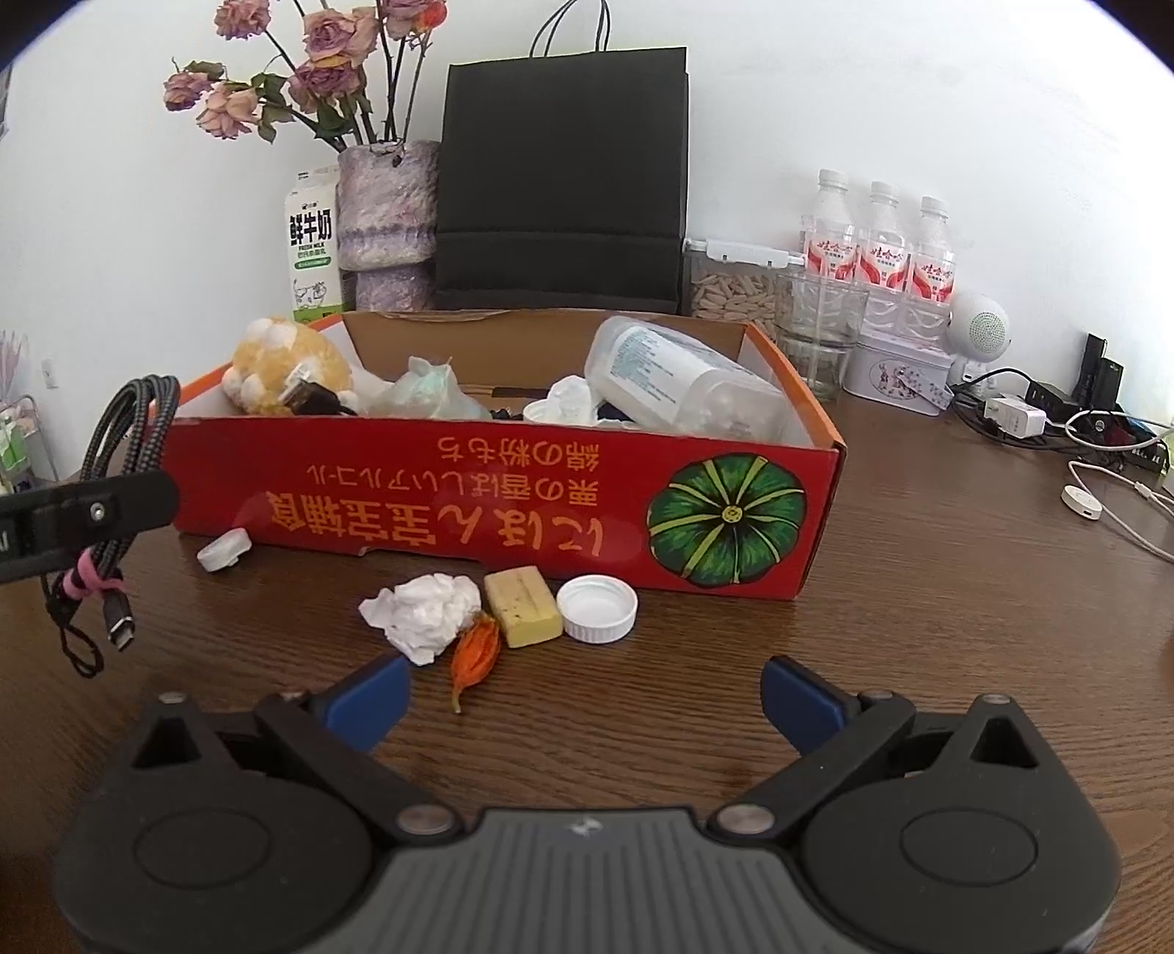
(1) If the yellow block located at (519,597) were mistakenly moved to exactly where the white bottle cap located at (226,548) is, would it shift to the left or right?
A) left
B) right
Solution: A)
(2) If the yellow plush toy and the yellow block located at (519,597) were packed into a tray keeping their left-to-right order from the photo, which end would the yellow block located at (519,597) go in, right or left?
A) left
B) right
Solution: B)
